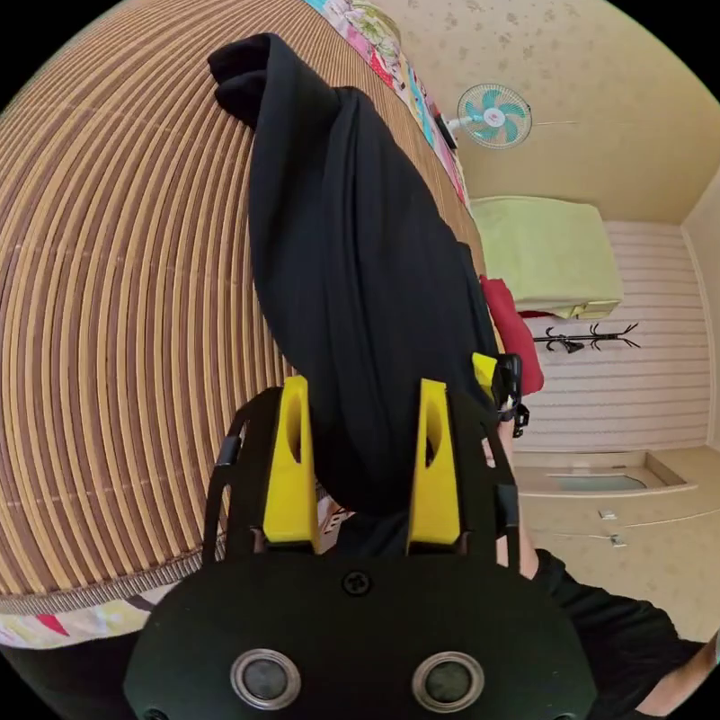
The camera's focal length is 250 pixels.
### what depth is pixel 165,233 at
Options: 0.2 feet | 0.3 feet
0.3 feet

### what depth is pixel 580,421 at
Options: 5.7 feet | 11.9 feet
5.7 feet

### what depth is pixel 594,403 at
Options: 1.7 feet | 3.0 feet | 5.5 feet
5.5 feet

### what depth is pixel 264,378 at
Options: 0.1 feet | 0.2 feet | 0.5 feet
0.5 feet

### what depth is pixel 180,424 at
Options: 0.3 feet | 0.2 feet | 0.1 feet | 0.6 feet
0.3 feet

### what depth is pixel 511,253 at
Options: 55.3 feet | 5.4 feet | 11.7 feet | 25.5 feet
5.4 feet

